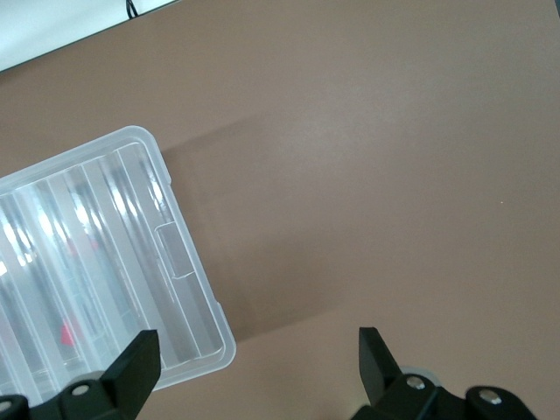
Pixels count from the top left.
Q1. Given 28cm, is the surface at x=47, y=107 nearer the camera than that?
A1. nope

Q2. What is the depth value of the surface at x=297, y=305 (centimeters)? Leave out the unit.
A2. 68.7

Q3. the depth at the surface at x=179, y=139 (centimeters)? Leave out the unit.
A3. 66.8

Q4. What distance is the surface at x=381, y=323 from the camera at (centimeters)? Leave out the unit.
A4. 68.0

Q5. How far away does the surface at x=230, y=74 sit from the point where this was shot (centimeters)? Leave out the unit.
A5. 65.1

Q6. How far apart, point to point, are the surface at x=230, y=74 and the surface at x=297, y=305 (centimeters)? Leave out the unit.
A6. 47.4

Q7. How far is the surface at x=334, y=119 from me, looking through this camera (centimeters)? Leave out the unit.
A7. 64.8

